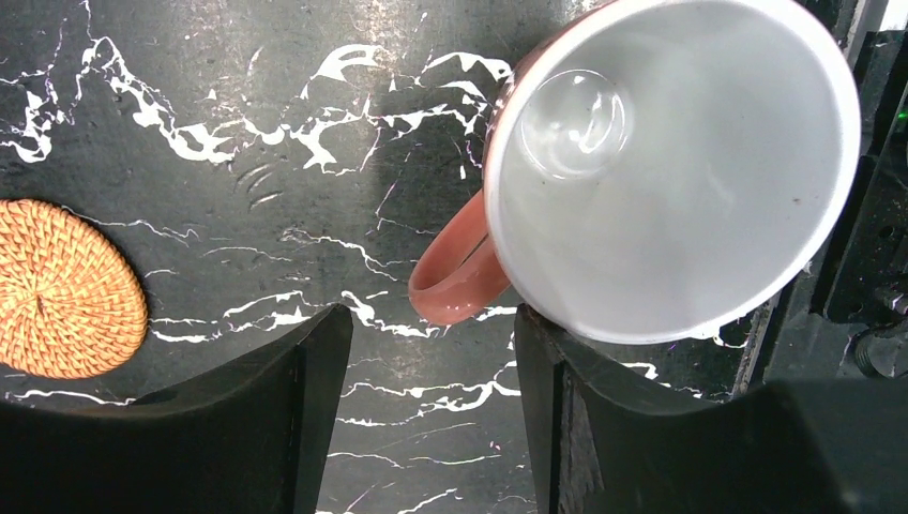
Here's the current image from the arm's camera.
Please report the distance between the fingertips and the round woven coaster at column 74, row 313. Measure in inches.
8 in.
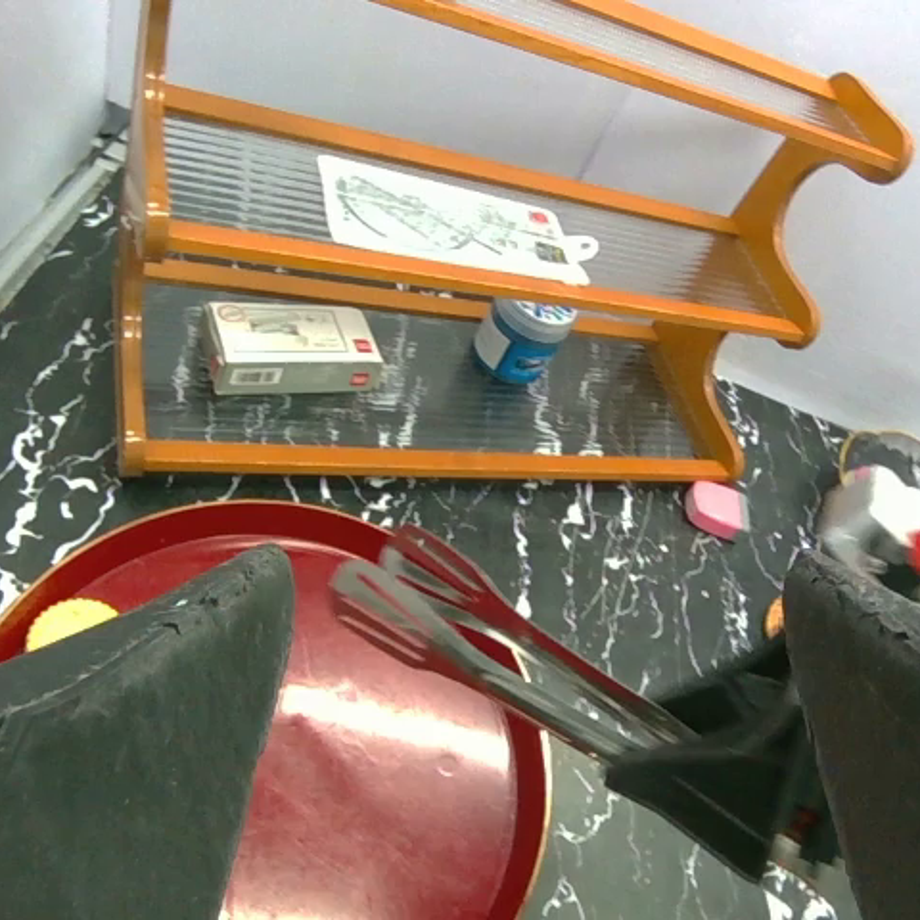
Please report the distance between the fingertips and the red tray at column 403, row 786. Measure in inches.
14 in.
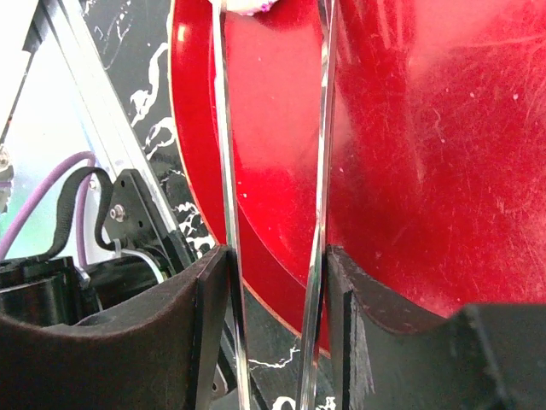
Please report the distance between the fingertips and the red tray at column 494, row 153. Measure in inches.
4 in.
